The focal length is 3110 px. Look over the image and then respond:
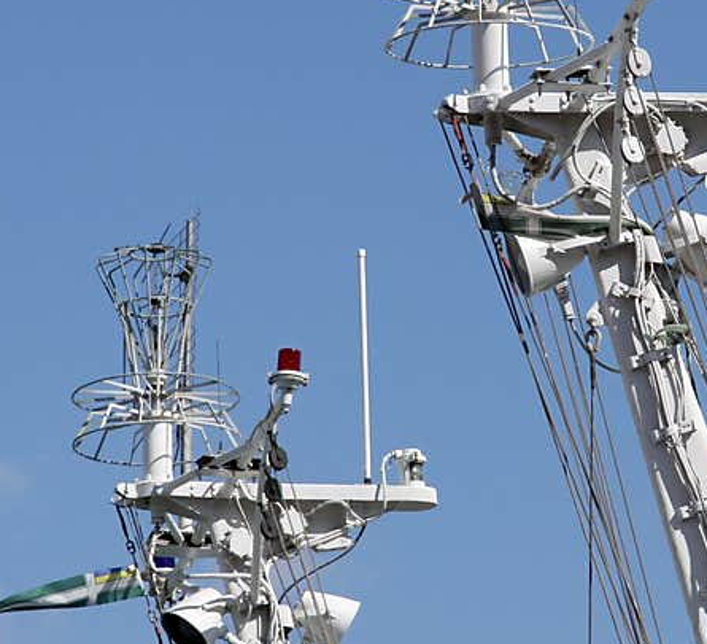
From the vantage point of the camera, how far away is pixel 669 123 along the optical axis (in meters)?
30.3

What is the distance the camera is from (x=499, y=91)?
102ft

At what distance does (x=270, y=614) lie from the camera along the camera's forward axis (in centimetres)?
5055

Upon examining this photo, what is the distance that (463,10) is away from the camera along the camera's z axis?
3211cm

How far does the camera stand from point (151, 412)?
172 feet

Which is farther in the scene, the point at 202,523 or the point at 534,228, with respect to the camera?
the point at 202,523

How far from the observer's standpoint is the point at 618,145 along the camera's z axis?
98.1 feet

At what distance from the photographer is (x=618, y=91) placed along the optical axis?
30.0 metres

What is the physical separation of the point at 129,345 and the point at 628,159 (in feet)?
79.2

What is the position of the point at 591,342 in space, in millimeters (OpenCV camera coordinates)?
(2320, 201, 30224)

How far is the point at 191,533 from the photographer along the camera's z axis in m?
51.8

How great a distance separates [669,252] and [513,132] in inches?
76.7

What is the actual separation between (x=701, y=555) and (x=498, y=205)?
158 inches

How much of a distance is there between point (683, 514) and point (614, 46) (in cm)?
453

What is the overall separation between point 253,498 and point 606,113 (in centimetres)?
2152

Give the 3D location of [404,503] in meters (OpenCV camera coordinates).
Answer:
(0.85, 3.04, 52.18)

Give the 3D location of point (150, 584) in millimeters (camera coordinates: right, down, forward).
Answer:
(-3425, 4418, 52584)

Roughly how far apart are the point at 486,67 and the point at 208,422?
21.3 m

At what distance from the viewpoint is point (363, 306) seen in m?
54.2

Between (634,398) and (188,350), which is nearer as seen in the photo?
(634,398)

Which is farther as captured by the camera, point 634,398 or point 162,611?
point 162,611
